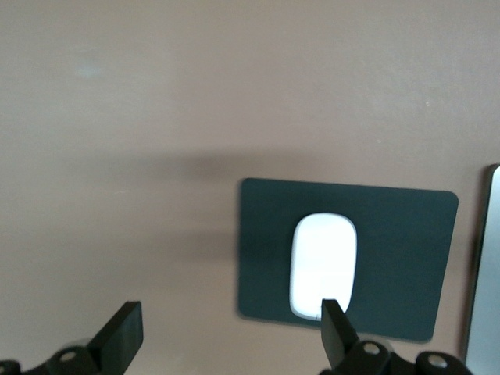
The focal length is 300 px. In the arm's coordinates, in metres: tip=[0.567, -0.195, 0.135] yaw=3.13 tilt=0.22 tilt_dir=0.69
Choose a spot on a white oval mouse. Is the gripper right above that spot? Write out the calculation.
White oval mouse: at (323, 248)
Going straight down, the gripper lands at: (267, 218)
Gap right in the picture: about 0.056 m
Gap up in the picture: about -0.024 m
Picture right, in the arm's axes = (cos(yaw), sin(yaw)) = (cos(3.13), sin(3.13)) = (-1.000, 0.012)
Picture up, in the arm's axes = (-sin(yaw), cos(yaw)) = (-0.012, -1.000)
Move = gap right * picture right + gap up * picture up = 0.056 * (-1.000, 0.012) + (-0.024) * (-0.012, -1.000) = (-0.056, 0.025) m
New position = tip + move = (0.567, -0.195) + (-0.056, 0.025) = (0.511, -0.170) m
Distance to move = sqrt((-0.056)^2 + 0.025^2) = 0.061 m
Lined up (within 0.02 m)? 0.061 >= 0.02, so no
